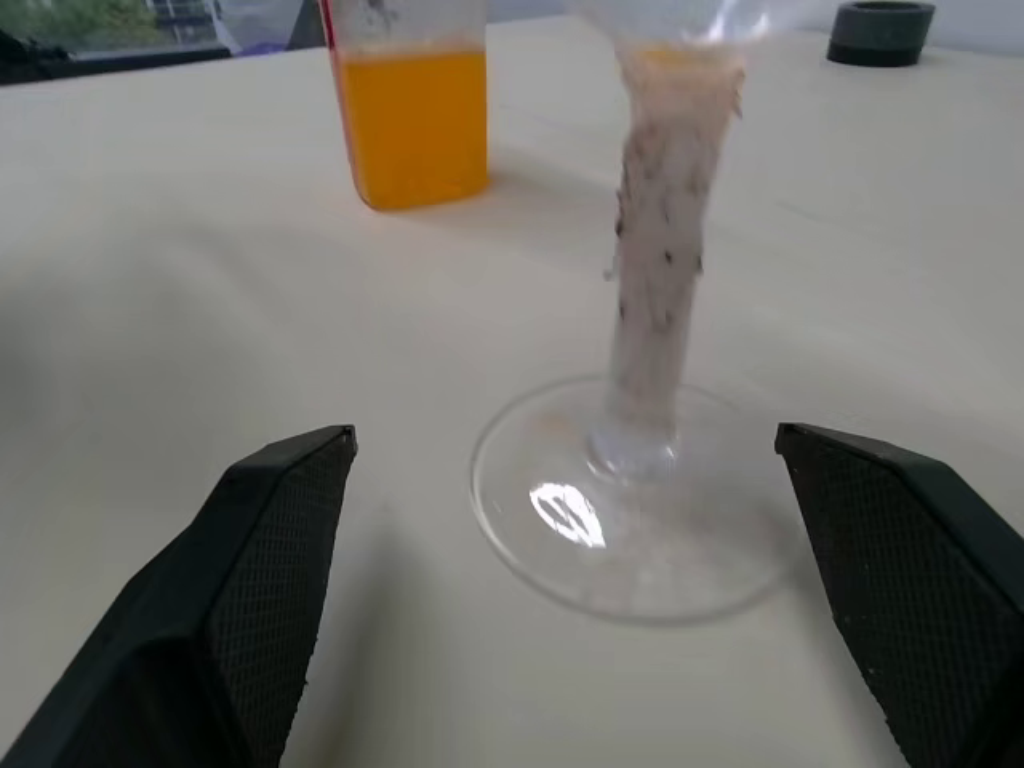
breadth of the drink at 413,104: 6cm
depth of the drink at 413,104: 25cm
